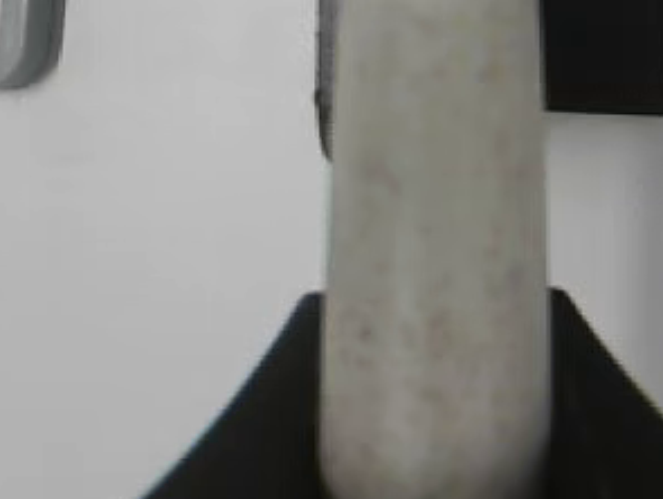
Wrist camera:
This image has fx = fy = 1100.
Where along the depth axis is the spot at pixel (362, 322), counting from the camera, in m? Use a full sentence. The spot at pixel (362, 322) lies at roughly 0.089 m from the camera.
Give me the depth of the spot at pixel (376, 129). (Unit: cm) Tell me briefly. The spot at pixel (376, 129) sits 8.8 cm from the camera.
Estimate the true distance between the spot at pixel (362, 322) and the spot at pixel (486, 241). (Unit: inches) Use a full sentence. Taking depth into account, the spot at pixel (362, 322) and the spot at pixel (486, 241) are 0.5 in apart.
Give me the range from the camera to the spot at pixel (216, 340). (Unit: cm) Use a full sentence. The spot at pixel (216, 340) is at a depth of 27.8 cm.
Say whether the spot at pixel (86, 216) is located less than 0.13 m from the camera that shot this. No.
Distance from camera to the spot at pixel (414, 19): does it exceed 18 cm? No.
